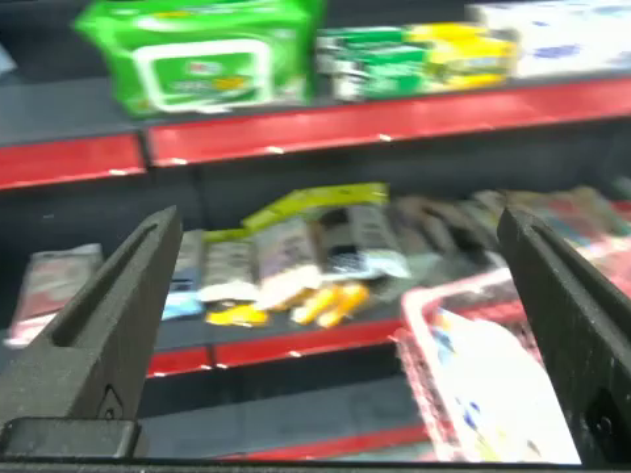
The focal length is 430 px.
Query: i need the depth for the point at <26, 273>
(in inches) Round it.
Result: 33 in
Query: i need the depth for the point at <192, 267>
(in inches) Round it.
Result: 32 in
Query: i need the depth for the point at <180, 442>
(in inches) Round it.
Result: 39 in
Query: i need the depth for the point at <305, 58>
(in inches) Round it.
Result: 16 in
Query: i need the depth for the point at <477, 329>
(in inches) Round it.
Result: 20 in
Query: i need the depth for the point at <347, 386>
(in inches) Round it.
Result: 43 in
